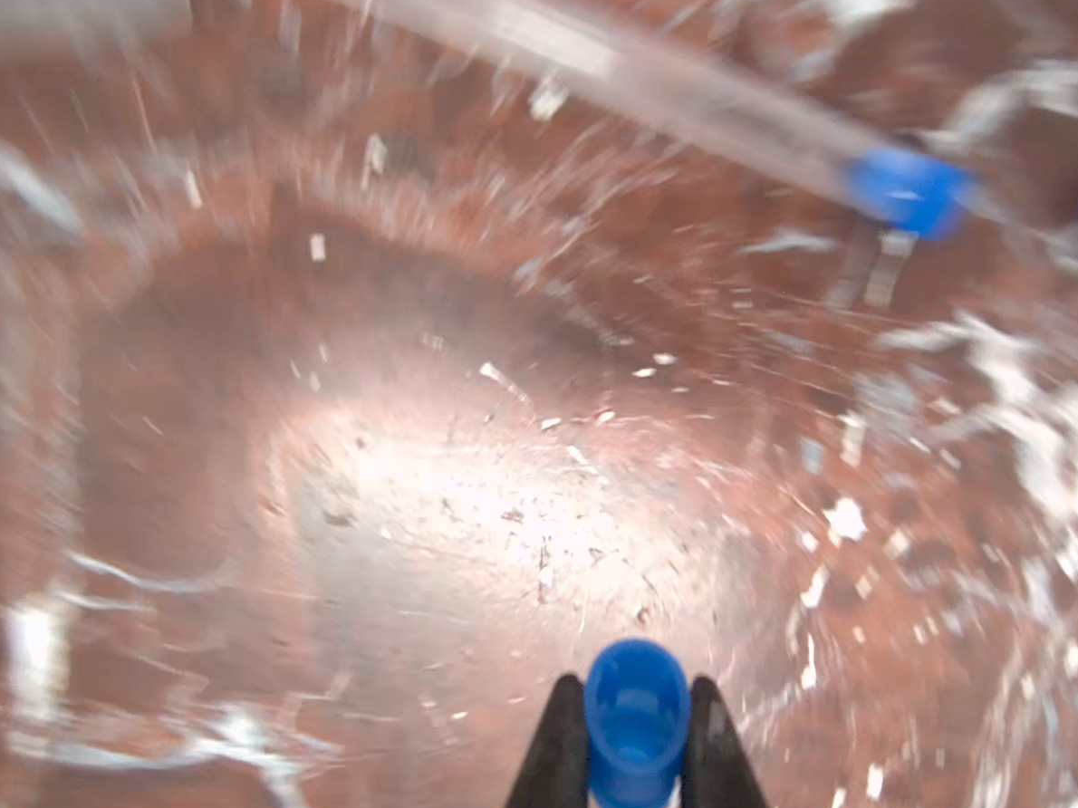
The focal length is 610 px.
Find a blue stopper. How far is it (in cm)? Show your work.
Position in the image: (634, 691)
Edge pixels: (588, 730), (688, 730)
Apparent size = 688 - 588 = 100 px
Real size ≈ 1.3 cm
Depth = focal length * real size / apparent size = 610 * 1.3 / 100 = 7.9 cm
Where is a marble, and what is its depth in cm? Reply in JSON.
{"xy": [314, 389], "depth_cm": 15.6}
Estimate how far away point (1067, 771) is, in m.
0.19
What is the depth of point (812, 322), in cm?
15.6
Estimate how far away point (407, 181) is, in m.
0.15
